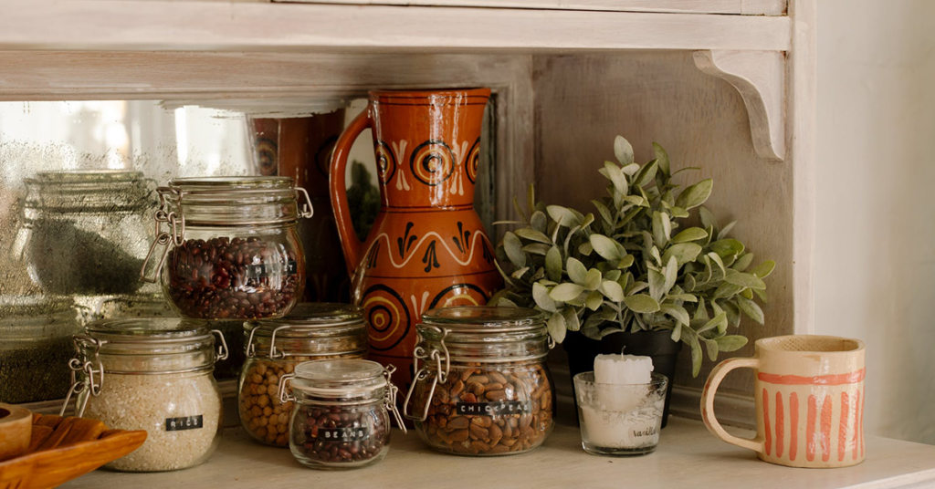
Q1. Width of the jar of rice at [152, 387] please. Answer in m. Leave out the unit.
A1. 0.11

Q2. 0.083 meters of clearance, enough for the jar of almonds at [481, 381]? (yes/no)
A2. No

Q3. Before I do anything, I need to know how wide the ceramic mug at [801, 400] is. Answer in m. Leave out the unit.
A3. 0.12

